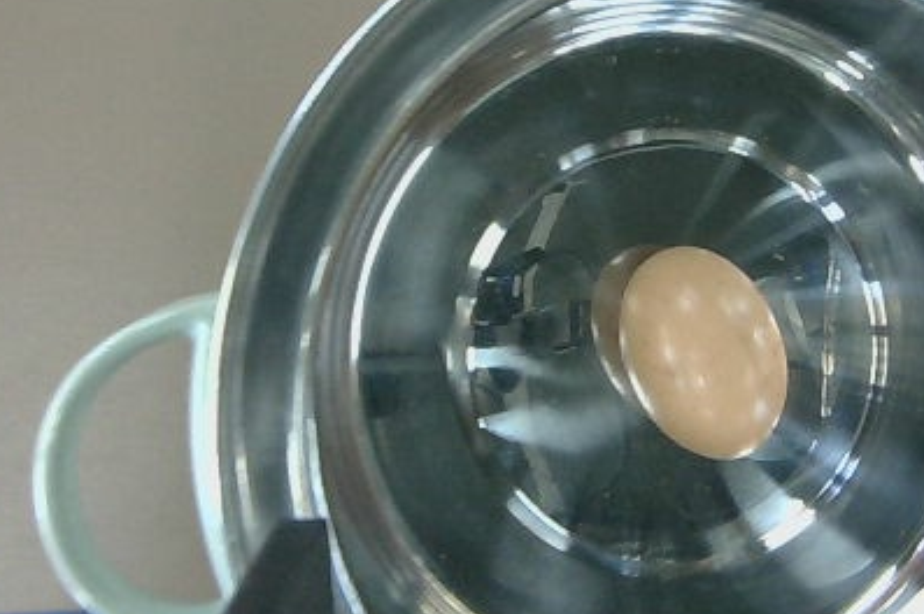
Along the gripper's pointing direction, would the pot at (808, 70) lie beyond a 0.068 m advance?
yep
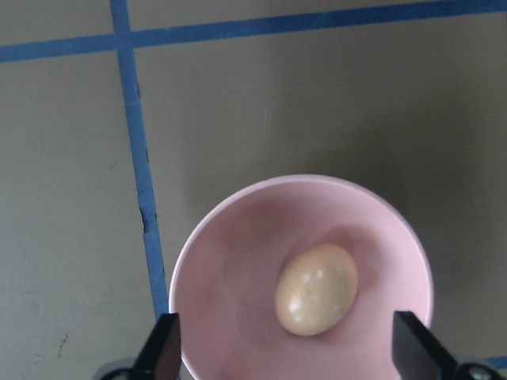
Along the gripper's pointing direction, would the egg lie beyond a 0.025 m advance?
yep
